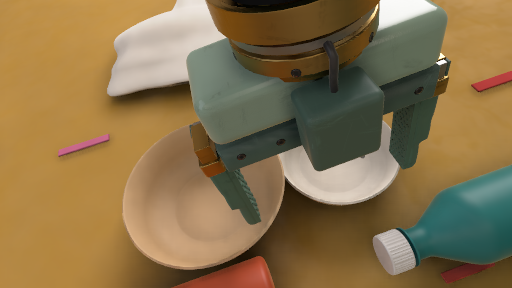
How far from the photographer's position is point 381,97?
11.4 cm

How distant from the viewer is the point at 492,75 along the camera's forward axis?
0.34m

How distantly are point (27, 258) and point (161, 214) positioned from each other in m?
0.13

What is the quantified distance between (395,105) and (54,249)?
12.33 inches

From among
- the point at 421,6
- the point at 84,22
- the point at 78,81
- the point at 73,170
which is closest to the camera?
the point at 421,6

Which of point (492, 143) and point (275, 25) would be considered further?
point (492, 143)

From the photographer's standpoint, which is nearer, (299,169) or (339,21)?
(339,21)

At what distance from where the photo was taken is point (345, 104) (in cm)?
11.5

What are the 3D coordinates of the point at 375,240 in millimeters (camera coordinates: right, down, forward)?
(87, 70, 223)

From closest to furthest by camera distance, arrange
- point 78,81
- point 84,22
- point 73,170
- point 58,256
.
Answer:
point 58,256 < point 73,170 < point 78,81 < point 84,22

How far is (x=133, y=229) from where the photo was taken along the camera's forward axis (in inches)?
9.55

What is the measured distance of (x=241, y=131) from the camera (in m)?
0.14

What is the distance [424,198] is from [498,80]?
17.1 centimetres

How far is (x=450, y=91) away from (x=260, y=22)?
31.2 cm

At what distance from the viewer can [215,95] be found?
0.412 feet

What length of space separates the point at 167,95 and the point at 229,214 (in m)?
0.19

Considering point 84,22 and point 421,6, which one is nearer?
point 421,6

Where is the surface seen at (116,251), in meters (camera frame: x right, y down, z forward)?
(-0.126, 0.097, 0.278)

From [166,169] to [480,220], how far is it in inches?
9.97

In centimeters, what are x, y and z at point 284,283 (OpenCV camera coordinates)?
(2.2, 11.0, 24.3)

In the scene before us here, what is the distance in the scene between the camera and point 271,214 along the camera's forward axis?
9.43 inches

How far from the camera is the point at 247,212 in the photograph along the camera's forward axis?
21.6cm

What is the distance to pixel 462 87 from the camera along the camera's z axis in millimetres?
332
